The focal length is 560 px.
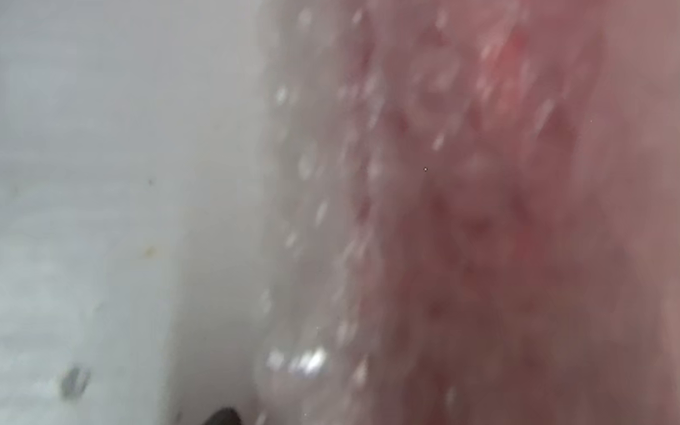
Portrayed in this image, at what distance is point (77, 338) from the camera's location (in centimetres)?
11.8

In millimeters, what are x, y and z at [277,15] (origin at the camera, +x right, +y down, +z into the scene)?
(-12, -38, 117)

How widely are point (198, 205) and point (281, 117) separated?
0.072 ft

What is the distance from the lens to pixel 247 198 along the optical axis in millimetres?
120

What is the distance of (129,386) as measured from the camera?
120 millimetres

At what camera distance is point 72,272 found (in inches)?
4.64

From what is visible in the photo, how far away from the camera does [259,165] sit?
12.0cm

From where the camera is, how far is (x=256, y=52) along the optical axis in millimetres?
119

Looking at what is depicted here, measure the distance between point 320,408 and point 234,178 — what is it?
1.77 inches

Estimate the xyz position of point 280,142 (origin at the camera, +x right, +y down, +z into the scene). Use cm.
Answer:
(-1.1, -1.4, 11.8)

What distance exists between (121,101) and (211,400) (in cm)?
5.5

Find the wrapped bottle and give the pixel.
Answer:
(524, 97)

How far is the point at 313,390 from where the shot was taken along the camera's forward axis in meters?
0.12

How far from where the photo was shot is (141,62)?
0.12 meters
